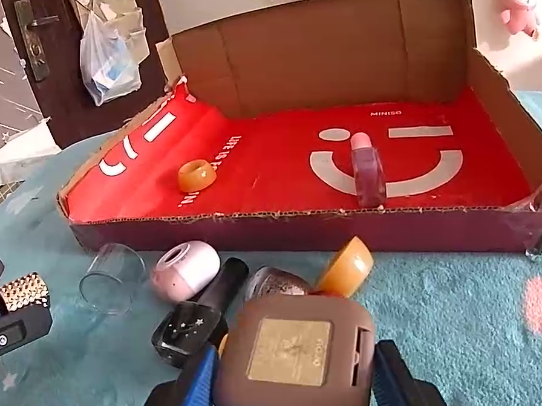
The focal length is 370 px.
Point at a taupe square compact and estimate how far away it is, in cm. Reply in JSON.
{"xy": [293, 371], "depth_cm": 10.6}
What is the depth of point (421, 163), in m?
0.30
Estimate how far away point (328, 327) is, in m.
0.11
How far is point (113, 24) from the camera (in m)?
0.95
